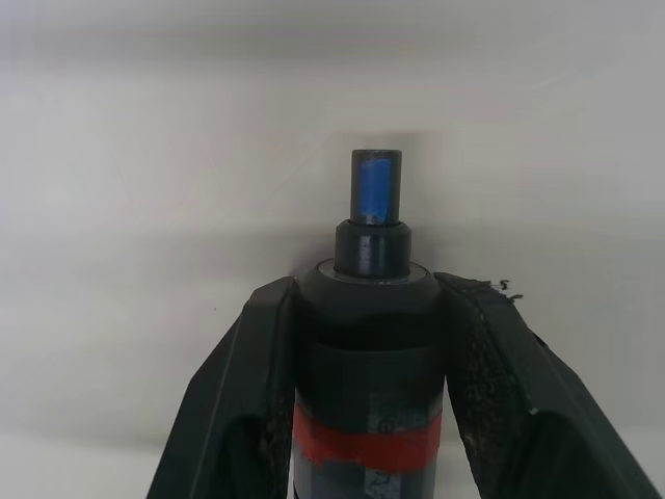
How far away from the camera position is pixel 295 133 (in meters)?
0.10

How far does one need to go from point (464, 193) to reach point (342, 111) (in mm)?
38

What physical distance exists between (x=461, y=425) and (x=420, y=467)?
0.01m

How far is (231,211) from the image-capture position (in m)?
0.11

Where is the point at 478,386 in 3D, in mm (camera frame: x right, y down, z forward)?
(26, 24, 72)

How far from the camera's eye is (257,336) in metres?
0.07

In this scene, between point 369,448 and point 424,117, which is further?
point 424,117

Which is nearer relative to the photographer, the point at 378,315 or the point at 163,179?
the point at 378,315

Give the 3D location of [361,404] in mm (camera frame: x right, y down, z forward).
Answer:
(6, 30, 80)

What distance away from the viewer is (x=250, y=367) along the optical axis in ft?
0.22

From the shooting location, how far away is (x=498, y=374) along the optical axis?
6.5 centimetres

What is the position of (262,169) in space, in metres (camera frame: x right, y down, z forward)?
(-0.018, -0.021, 0.106)

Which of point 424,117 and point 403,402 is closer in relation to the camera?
point 403,402

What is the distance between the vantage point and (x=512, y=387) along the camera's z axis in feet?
0.20

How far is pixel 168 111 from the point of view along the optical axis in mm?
104

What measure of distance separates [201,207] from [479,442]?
0.08 meters

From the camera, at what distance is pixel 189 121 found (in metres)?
0.10

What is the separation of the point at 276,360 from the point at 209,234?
0.174 ft

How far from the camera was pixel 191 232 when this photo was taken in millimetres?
109

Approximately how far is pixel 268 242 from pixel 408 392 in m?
0.05

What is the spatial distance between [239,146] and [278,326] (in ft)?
0.17
